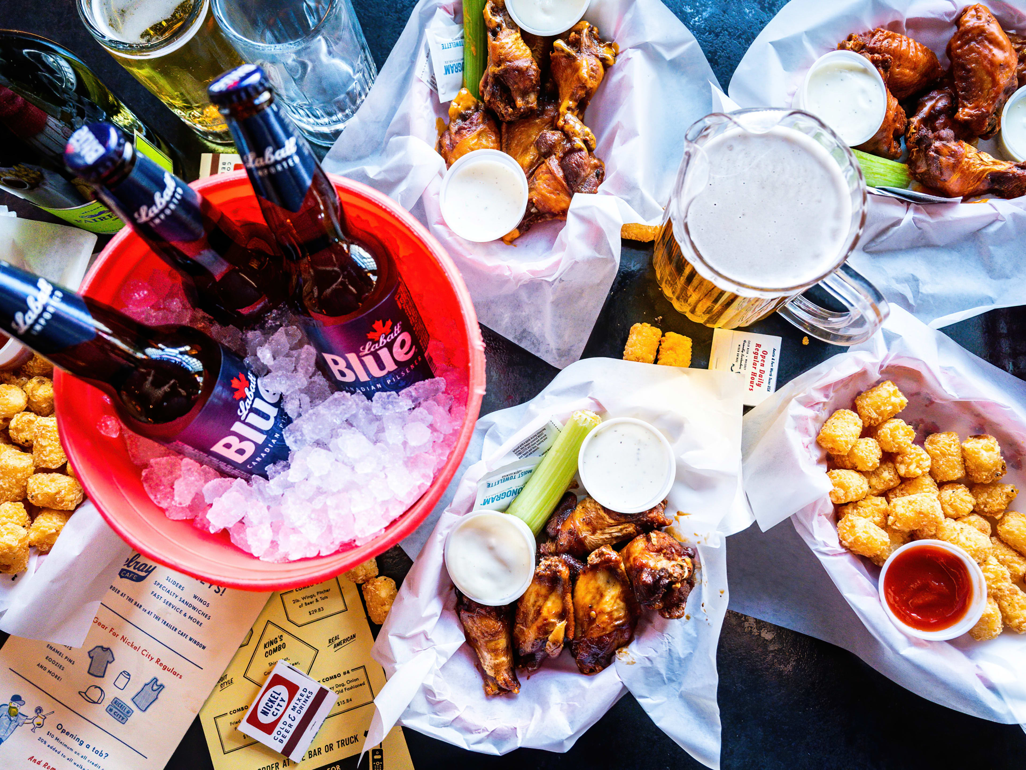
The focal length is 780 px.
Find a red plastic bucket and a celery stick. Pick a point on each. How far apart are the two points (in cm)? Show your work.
Red plastic bucket: pixel (218, 550), depth ≈ 40.1 cm
Celery stick: pixel (553, 472), depth ≈ 49.4 cm
Gap in the image plane ≈ 18.0 cm
Depth gap = 49.4 − 40.1 = 9.3 cm
Total distance = √(gap in the image plane² + depth gap²) = √(18.0² + 9.3²) = 20.3 cm
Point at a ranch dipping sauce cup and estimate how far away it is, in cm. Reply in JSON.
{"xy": [627, 465], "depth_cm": 48.1}
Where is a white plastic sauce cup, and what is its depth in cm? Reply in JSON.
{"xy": [974, 602], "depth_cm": 46.0}
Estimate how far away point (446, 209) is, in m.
0.497
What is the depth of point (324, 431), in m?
0.405
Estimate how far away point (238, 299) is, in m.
0.398
